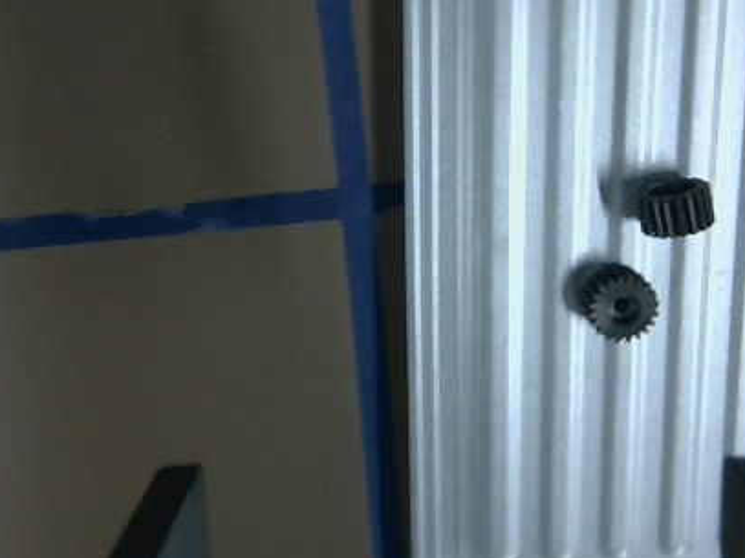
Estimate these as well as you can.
For the gripper to line up with the black gear at pixel (617, 300), what vertical move in the gripper's own frame is needed?
0.5 cm up.
After a 20 cm push forward along its pointing axis, is the end effector still shy of the metal tray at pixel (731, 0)? (yes/no)
No.
I need to center on the black gear at pixel (617, 300). Shift left or right?
Right.
Report the horizontal and vertical correction that brings the gripper in line with the metal tray.
9.0 cm to the right, 9.9 cm up.
how much further does the gripper need to advance to be level with the black gear at pixel (617, 300)
11.1 cm.
